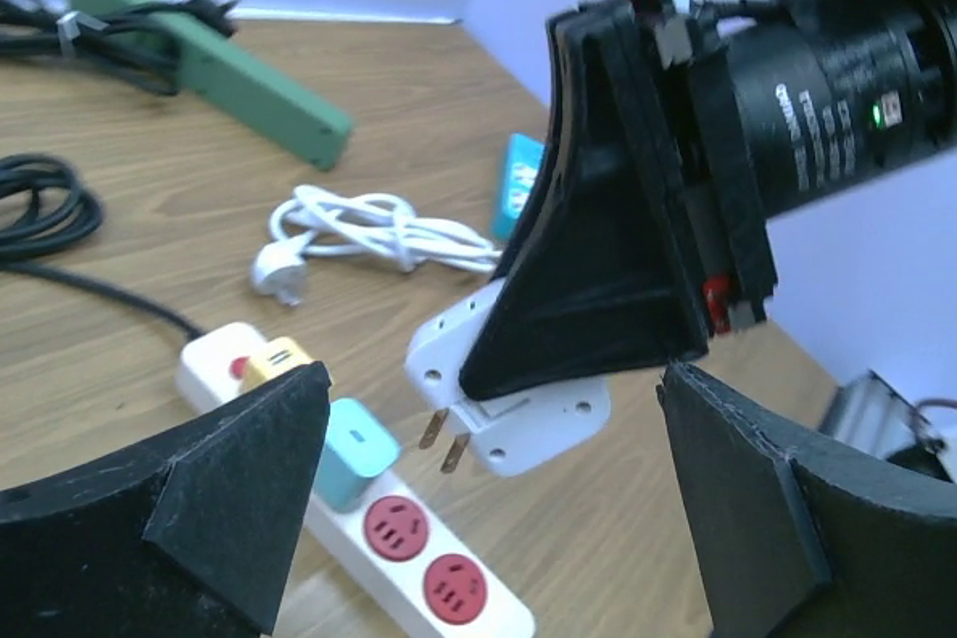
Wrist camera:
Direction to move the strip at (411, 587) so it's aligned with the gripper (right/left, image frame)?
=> Right.
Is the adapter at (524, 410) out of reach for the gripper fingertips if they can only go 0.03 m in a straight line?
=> Yes.
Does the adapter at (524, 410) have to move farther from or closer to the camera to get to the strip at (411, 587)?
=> Farther.
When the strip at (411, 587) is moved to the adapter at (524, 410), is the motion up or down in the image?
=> Up.
